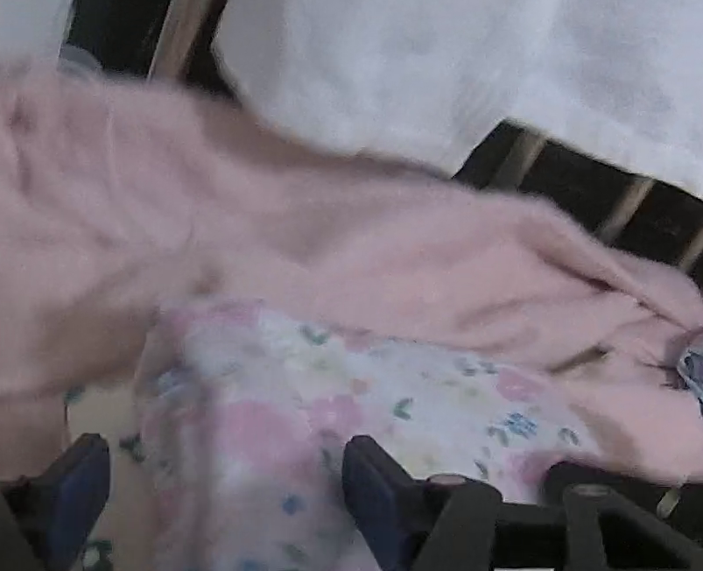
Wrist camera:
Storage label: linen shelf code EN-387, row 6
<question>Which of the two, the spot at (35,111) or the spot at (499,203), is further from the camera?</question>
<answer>The spot at (499,203).</answer>
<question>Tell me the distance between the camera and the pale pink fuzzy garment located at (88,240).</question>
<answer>261 millimeters.</answer>
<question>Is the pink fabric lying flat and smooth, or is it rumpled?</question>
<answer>Rumpled</answer>
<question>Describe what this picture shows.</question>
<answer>Dark gripper fingers are in front of a flower-patterned cloth item, with a fuzzy pale pink fabric behind it and white cloth over dark slats at the top.</answer>
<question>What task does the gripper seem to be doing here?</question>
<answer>It seems to be handling or sorting cloth items, though the exact task isn't clear.</answer>
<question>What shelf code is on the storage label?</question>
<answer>EN-387</answer>
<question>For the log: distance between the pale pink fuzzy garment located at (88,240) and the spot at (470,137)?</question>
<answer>204 millimeters.</answer>
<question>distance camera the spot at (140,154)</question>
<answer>312 millimeters.</answer>
